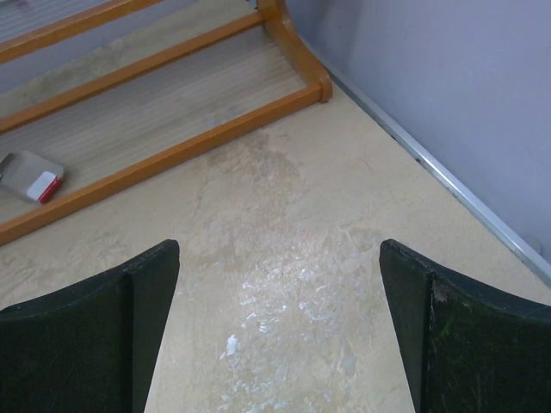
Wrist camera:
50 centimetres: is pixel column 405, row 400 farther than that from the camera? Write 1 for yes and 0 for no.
0
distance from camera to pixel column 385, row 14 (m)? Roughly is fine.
0.35 metres
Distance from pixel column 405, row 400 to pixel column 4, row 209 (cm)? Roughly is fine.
45 centimetres
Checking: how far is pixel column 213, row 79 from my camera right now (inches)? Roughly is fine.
17 inches
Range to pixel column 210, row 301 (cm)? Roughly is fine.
30 centimetres
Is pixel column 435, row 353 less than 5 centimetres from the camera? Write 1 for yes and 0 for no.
0
